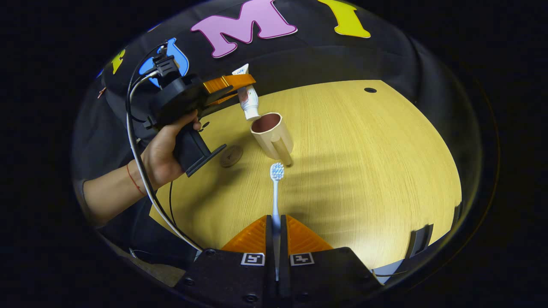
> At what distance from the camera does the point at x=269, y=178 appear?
30.9 centimeters.
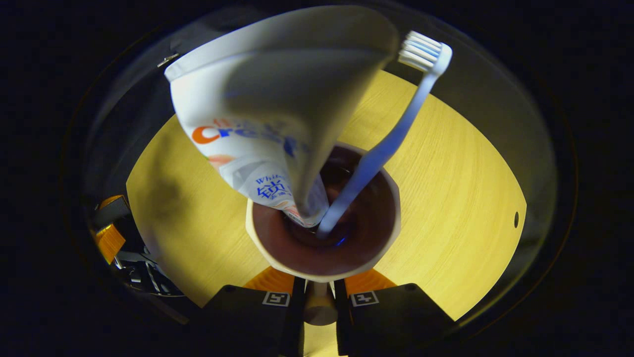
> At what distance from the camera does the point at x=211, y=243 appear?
18.5 centimeters.
